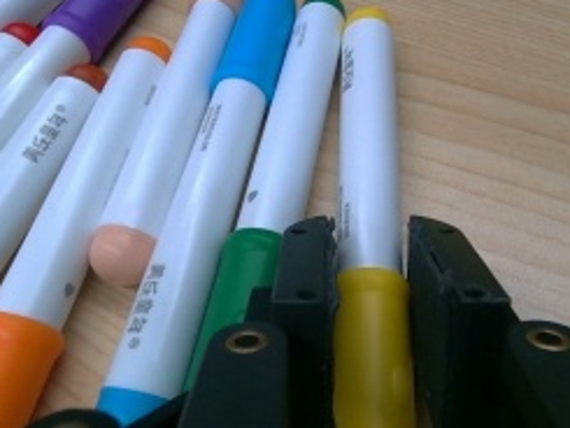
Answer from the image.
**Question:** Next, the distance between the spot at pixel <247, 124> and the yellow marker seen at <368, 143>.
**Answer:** 1.5in.

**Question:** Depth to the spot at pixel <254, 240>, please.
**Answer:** 3.9in.

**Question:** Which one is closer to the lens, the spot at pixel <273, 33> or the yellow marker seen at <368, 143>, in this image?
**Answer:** The yellow marker seen at <368, 143>.

